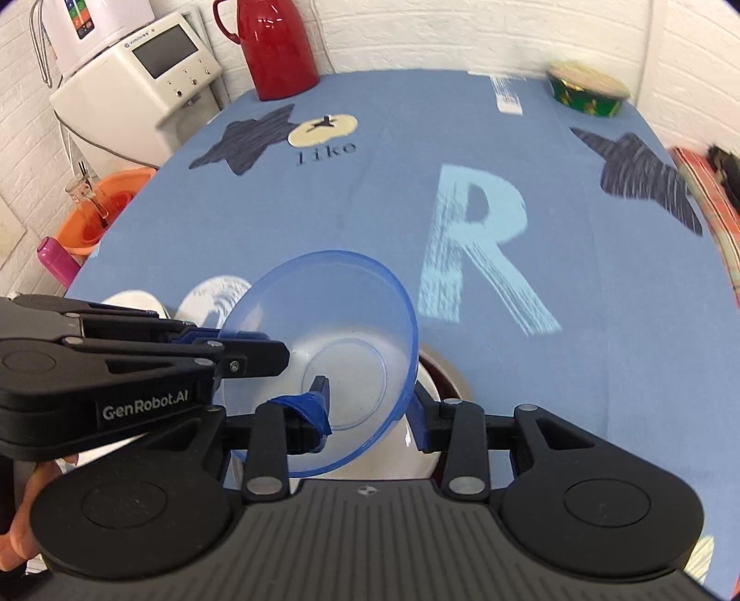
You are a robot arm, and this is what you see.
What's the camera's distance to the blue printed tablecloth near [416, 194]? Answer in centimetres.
approx. 34.8 centimetres

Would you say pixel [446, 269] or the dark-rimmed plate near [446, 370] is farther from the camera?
pixel [446, 269]

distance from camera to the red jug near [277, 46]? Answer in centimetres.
approx. 51.3 centimetres

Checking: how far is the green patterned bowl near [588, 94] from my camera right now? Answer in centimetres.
approx. 38.7 centimetres

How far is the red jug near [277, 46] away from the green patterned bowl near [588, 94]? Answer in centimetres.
approx. 56.0 centimetres

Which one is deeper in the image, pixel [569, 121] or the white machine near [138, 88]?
the white machine near [138, 88]

